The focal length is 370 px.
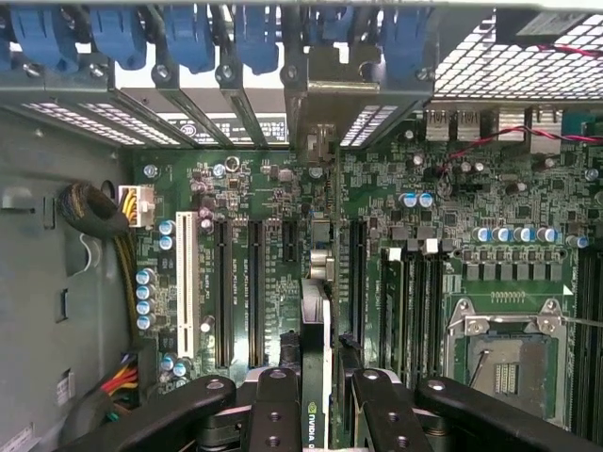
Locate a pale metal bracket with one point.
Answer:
[320, 141]

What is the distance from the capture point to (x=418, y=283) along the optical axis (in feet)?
0.742

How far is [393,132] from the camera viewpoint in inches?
8.73

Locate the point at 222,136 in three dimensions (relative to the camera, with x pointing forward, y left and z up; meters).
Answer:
(0.194, 0.041, 0.049)

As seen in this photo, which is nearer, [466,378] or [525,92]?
[525,92]

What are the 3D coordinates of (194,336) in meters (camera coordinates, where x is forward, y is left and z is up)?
(0.218, 0.063, -0.063)

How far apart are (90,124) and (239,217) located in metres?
0.093

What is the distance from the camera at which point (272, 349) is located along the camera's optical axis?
229mm

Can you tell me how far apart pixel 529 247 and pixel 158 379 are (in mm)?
242

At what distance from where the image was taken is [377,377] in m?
0.106

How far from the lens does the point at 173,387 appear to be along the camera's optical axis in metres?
0.227

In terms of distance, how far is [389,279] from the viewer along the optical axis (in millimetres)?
227

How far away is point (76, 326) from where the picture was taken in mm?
179

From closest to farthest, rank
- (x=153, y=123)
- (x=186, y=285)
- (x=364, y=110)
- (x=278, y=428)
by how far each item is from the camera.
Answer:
(x=278, y=428)
(x=364, y=110)
(x=153, y=123)
(x=186, y=285)

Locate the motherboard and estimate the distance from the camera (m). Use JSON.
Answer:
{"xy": [443, 169], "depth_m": 0.210}

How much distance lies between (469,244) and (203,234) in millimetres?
163

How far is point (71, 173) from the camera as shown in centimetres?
17.4

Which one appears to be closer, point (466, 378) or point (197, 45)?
point (197, 45)

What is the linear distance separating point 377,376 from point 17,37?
0.455ft
